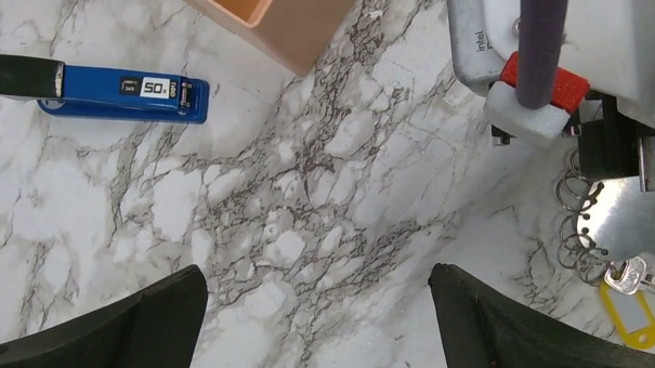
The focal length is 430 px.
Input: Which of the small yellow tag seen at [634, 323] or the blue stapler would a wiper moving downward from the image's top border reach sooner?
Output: The blue stapler.
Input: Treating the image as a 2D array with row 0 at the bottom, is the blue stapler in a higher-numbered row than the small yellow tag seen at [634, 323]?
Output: Yes.
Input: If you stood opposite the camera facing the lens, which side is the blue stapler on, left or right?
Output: Right.
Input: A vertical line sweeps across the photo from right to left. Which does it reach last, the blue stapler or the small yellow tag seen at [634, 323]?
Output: The blue stapler.
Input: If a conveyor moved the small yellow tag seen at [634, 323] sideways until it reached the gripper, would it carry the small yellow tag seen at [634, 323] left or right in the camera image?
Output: Left.
